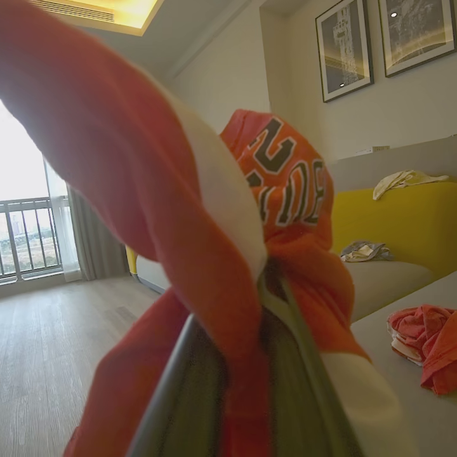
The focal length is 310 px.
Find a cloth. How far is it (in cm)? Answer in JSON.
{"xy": [441, 335], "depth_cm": 45.5}
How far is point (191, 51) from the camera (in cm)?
282.4
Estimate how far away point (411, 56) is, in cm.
160.2
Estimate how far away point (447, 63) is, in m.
1.487
